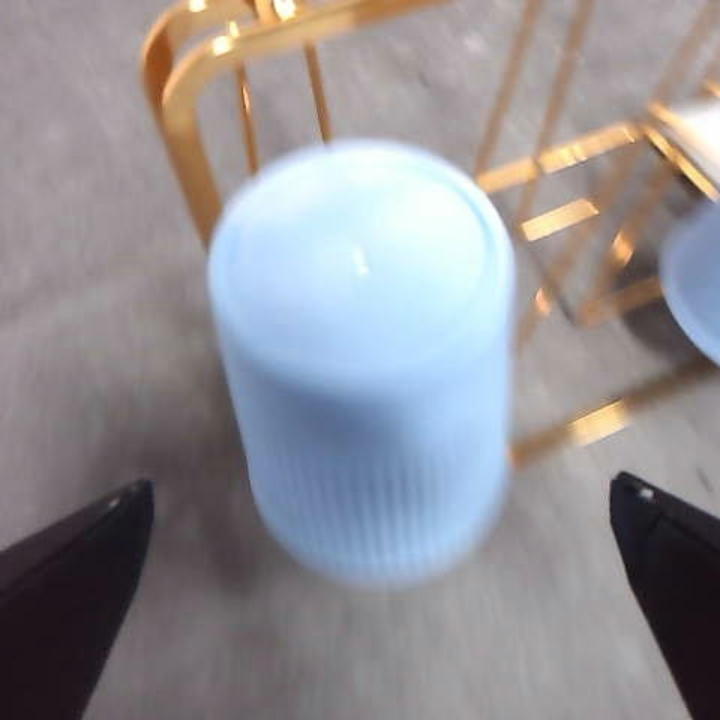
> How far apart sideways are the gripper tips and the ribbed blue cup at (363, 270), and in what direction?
4 mm to the left
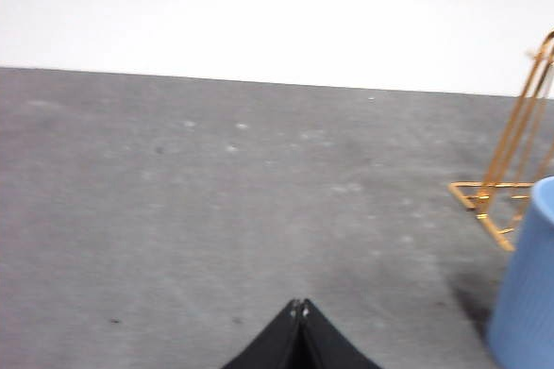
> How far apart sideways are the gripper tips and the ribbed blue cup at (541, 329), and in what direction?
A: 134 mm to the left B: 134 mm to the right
B
